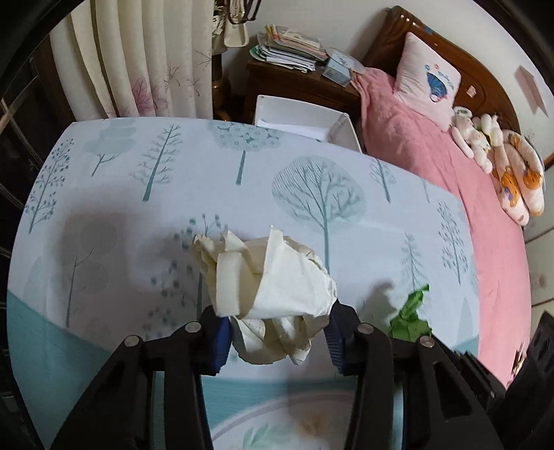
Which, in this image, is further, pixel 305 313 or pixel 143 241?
pixel 143 241

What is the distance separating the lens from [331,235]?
7.24 inches

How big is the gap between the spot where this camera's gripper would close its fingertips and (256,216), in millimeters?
67

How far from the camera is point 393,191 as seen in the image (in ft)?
0.740

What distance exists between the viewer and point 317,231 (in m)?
0.182

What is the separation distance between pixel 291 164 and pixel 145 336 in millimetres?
197

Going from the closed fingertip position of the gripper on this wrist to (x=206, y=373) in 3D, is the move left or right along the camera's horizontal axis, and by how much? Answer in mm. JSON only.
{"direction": "left", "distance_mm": 26}

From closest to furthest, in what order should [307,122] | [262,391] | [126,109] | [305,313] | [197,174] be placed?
[305,313]
[262,391]
[197,174]
[126,109]
[307,122]

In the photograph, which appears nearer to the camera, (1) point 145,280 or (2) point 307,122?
(1) point 145,280

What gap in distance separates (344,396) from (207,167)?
0.235m

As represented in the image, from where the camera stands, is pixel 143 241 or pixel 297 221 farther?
pixel 297 221

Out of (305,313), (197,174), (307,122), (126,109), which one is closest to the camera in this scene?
(305,313)

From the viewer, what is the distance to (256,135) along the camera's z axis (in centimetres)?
20.5

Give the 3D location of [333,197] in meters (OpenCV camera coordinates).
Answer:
(0.055, -0.035, 0.199)

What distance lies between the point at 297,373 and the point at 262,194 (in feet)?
0.492

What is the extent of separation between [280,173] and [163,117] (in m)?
0.151

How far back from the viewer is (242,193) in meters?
0.178

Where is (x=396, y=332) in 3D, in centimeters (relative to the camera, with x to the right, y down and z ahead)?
(9.6, 7.9, 13.7)

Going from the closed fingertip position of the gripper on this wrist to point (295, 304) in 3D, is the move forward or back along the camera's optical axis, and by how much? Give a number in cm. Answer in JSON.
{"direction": "back", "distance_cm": 4.7}

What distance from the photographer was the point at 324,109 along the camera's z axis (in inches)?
24.76

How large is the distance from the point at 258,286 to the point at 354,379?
0.460 ft

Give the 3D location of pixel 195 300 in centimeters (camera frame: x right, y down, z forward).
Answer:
(-5.8, 4.8, 14.1)

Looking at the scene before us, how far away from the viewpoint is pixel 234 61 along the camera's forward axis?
0.763m

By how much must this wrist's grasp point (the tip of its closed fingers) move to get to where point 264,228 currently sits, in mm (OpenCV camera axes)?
(-9, -39, 41)

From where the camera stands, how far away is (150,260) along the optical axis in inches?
5.57

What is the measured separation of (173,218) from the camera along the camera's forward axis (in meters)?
0.157

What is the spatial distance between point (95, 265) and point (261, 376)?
0.519 feet
